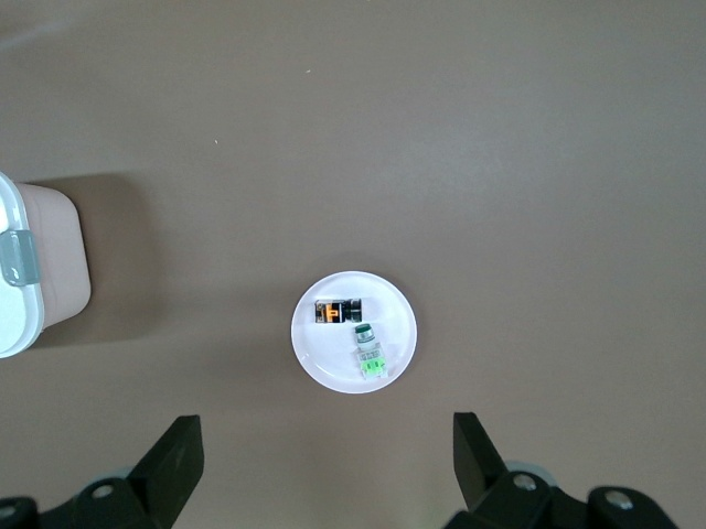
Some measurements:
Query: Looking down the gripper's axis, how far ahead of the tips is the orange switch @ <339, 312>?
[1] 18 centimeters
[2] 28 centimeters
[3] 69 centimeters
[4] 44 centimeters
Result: [4]
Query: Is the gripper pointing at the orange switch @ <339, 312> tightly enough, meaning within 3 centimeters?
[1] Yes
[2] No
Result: [2]
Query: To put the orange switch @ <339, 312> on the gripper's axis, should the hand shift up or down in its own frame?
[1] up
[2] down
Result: [2]
